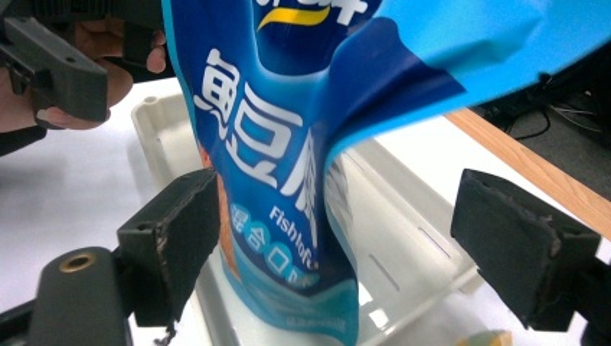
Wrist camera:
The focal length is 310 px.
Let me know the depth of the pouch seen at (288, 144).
12.5 centimeters.
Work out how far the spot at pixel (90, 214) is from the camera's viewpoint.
27.6 centimeters.
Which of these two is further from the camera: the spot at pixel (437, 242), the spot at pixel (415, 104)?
The spot at pixel (437, 242).
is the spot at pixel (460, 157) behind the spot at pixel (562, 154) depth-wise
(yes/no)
No.
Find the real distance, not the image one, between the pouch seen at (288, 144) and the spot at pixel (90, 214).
24.3 centimeters.
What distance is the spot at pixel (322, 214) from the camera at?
11.9 centimeters.
